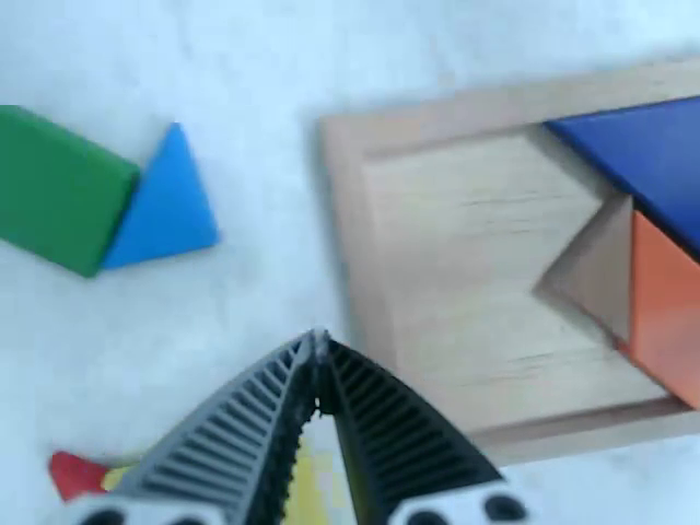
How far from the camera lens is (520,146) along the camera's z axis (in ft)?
0.47

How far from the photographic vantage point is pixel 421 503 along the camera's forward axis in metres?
0.07

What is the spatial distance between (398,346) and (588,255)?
0.06m

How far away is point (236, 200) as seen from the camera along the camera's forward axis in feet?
0.48

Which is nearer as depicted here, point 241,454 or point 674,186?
point 241,454

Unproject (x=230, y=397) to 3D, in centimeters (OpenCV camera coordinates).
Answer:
(-2.3, 2.5, 9.3)

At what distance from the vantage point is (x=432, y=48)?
0.445 ft

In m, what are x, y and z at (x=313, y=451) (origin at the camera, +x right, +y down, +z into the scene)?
(-0.013, 0.066, 0.174)

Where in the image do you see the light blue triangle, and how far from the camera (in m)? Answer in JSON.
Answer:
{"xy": [165, 211], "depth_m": 0.139}

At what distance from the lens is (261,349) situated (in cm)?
16.2

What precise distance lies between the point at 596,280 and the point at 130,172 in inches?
5.40

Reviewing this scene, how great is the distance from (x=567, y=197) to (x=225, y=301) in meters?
0.11

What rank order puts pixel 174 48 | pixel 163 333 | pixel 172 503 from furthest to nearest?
pixel 163 333 > pixel 174 48 > pixel 172 503

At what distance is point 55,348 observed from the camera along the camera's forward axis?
0.520 ft

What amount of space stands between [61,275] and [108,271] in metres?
0.01

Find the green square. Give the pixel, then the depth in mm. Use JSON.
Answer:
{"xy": [54, 191], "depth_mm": 135}

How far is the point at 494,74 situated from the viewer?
0.454ft

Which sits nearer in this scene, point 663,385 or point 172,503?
point 172,503

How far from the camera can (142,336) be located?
0.16m
